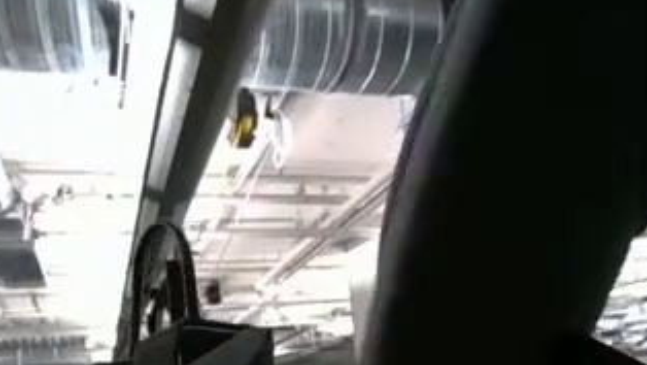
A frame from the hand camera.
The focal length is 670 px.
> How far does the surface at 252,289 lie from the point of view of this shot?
I'd say 15.8ft.
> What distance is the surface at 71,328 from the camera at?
Its depth is about 15.7ft.
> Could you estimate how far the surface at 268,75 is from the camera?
Its depth is about 7.5ft.
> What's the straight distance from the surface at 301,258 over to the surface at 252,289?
Roughly 1.4ft in a straight line.
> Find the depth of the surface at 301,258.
Its depth is about 15.7ft.
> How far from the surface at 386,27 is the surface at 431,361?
roughly 7.4ft
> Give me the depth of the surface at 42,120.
About 10.0ft.
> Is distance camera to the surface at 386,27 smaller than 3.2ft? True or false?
false
